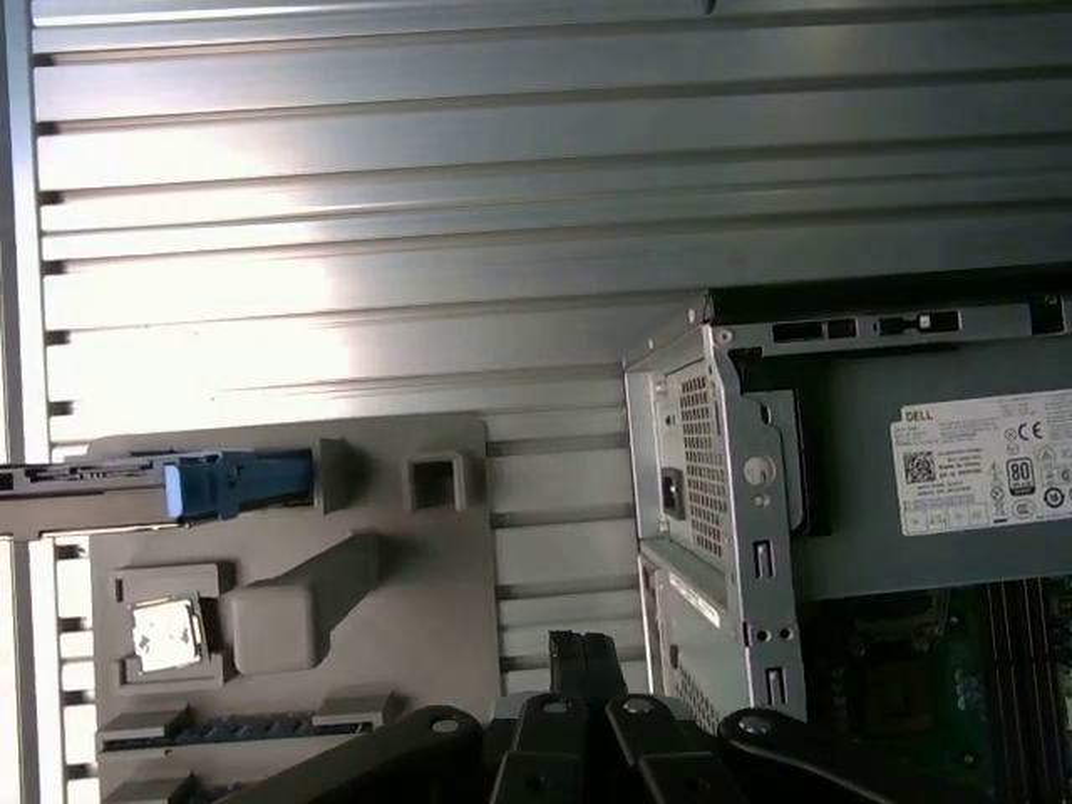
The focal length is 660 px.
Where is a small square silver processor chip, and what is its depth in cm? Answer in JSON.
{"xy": [170, 637], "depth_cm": 34.3}
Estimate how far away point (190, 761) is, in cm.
35.2
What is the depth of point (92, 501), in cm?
21.2
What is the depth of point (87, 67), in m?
0.37
